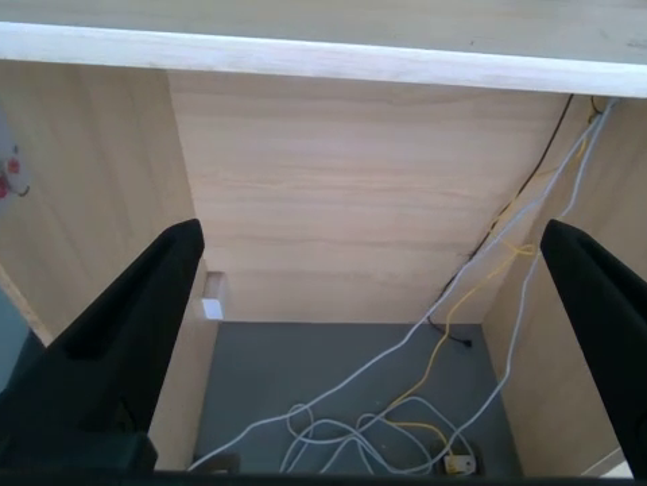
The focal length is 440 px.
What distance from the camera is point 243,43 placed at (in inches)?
9.28

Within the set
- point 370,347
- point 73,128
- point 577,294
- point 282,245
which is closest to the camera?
point 577,294

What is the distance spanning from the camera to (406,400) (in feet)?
3.420

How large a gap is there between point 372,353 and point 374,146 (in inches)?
21.83

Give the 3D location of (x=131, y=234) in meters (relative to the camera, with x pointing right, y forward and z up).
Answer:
(-0.252, 0.591, 0.010)

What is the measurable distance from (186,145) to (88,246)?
344 mm

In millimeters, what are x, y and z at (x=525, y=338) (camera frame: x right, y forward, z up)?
(447, 959, -213)

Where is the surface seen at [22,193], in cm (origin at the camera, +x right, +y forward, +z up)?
(-24.9, 37.5, 4.0)

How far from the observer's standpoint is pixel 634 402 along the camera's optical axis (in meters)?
0.087

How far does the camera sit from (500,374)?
1064 mm

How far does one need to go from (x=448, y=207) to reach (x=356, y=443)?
56.1 cm

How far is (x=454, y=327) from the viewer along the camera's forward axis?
1163mm

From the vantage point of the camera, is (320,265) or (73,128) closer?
(73,128)

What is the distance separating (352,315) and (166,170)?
0.627 metres

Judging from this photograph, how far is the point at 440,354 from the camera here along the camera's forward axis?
3.665 ft

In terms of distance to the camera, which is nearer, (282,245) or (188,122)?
(188,122)

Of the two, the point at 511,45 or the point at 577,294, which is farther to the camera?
the point at 511,45

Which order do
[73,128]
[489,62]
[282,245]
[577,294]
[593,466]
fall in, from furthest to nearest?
[282,245], [593,466], [73,128], [489,62], [577,294]

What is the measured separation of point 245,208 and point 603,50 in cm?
71.7

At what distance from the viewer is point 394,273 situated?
1.038 metres

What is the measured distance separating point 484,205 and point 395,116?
0.284 metres

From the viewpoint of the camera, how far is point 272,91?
2.363 ft

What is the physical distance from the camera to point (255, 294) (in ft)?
3.565
